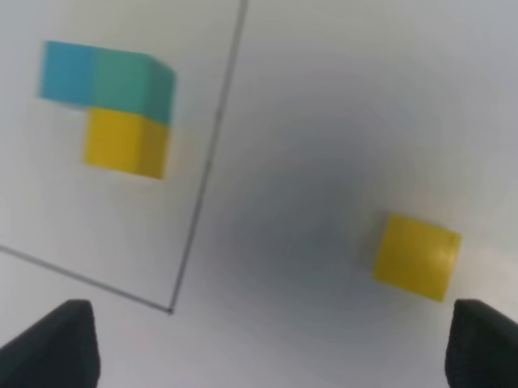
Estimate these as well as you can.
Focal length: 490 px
### To crop the matte yellow cube near (419, 250) out of the photo while keeping the blue cube near (67, 80), which edge should you trim from: top or bottom?
bottom

### Measuring each object's horizontal distance from the right edge of the image, which is closer, the matte yellow cube near (419, 250) or the teal cube near (133, 84)?
the matte yellow cube

### Supposing the image were spun a quarter turn four times, would the teal cube near (133, 84) lie to the right or left of the matte yellow cube near (419, 250)?
left

### If you pan a magnifier upward starting at the photo's bottom edge, which of the blue cube near (67, 80) or the matte yellow cube near (419, 250) does it pass over first?
the matte yellow cube

### Seen from the wrist camera, should the robot steer its gripper left or right to approach the blue cube near (67, 80)?
left

